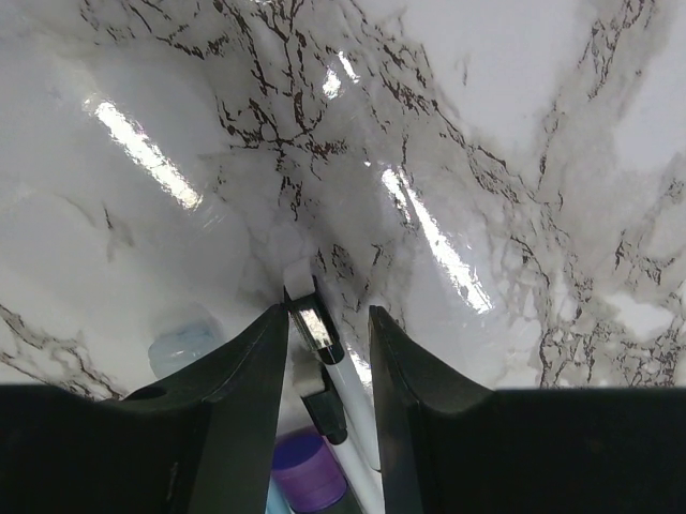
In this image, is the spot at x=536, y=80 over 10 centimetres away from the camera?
yes

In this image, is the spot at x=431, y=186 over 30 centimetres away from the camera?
no

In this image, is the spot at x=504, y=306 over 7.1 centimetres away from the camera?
yes

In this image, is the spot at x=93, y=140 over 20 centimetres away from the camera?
no

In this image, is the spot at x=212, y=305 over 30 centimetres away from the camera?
no

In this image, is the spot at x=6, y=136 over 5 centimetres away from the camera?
yes

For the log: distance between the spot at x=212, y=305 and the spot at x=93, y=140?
6.3 centimetres

